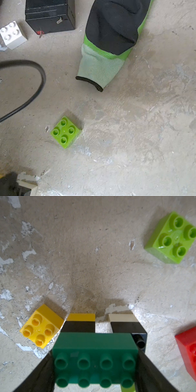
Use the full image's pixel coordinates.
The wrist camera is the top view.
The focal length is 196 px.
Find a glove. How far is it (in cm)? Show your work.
Position in the image: (120, 13)
Edges: (91, 7), (142, 30)
Size in the image = √((142 − 91)² + (30 − 7)²) = 56 px
True size ≈ 9.5 cm
Distance from the camera = focal length × true size / size in the image = 196 × 9.5 / 56 = 33.2 cm
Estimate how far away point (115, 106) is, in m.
0.306
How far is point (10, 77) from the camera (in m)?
0.336
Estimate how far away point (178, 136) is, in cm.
28.7
